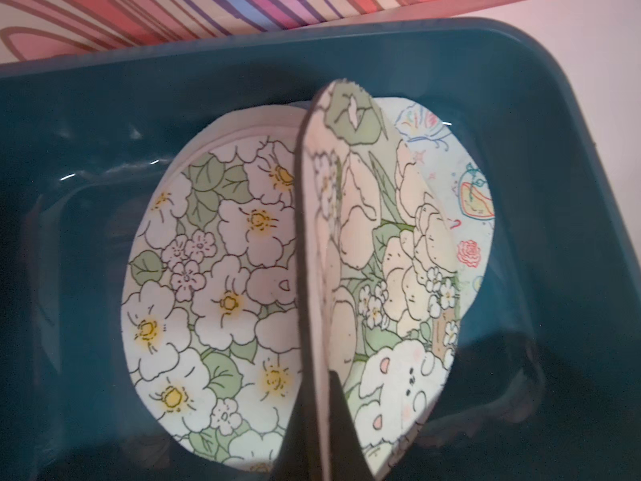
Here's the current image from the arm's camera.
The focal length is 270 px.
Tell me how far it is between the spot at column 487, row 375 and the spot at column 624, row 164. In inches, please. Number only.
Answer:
8.4
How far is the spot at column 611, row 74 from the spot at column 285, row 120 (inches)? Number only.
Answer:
12.2
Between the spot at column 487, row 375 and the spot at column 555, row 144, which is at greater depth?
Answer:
spot at column 487, row 375
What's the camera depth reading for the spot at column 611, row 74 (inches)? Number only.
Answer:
9.9
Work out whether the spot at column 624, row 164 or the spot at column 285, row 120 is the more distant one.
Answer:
spot at column 624, row 164
